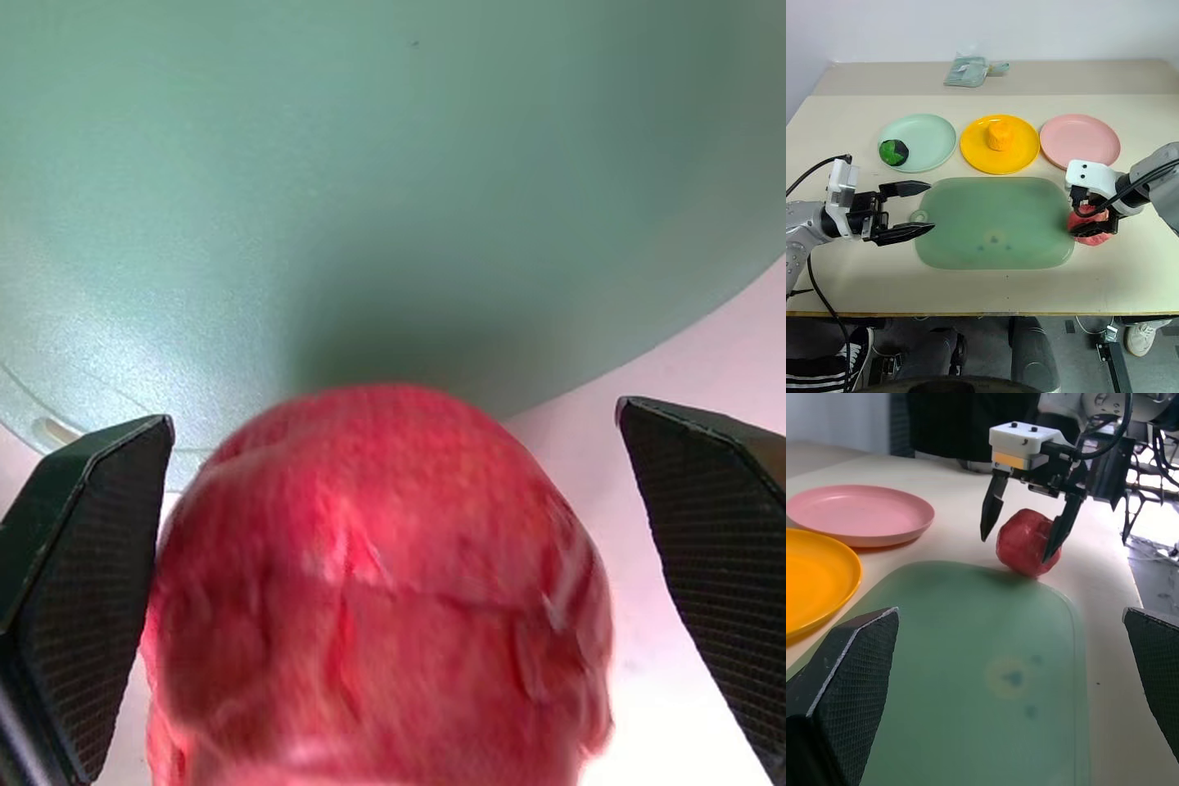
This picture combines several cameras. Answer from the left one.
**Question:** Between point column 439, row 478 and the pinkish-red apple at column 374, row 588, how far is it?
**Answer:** About 15 millimeters.

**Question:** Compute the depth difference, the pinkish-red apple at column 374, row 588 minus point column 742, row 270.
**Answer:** About -69 millimeters.

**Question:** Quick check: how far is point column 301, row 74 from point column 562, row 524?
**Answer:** About 100 millimeters.

